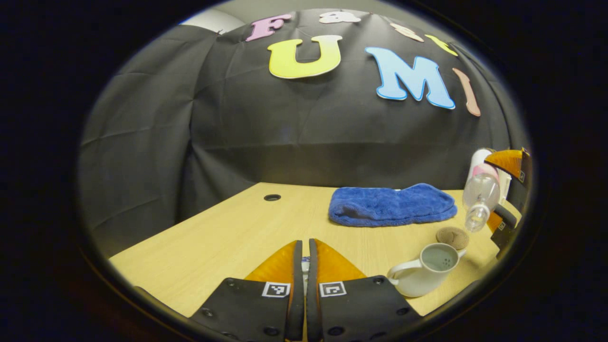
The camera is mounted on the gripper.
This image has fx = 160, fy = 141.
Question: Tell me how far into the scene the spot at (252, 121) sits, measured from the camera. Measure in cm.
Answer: 59.2 centimeters from the camera.

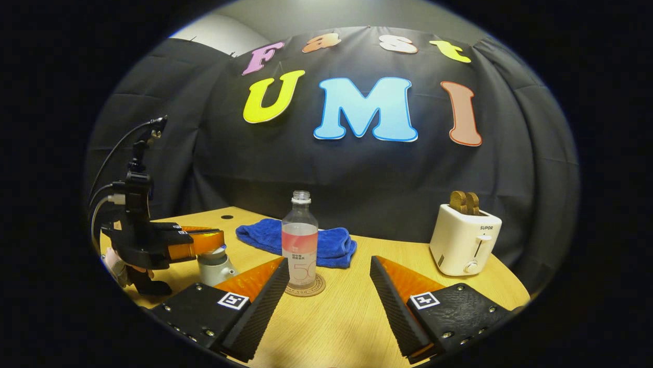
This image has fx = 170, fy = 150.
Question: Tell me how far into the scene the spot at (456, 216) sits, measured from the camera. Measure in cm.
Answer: 26.0 centimeters from the camera.

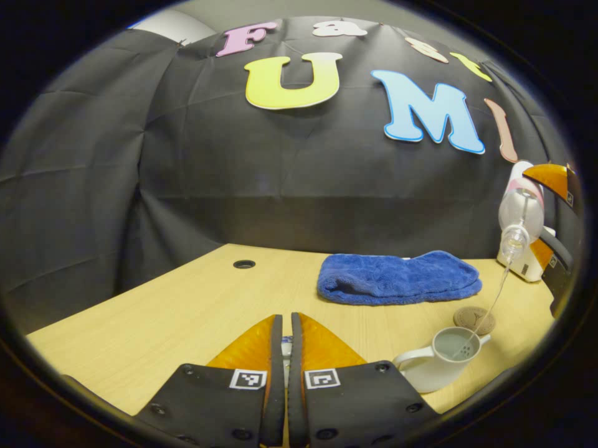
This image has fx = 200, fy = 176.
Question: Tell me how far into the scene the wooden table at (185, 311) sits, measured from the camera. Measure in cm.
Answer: 26.4 centimeters from the camera.

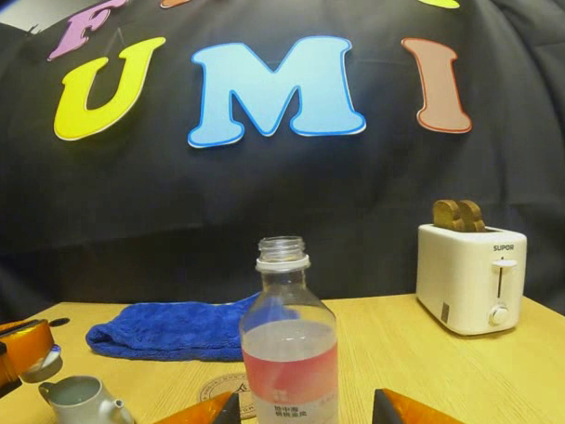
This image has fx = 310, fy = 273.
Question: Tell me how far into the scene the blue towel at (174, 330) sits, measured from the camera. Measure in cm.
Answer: 39.3 centimeters from the camera.

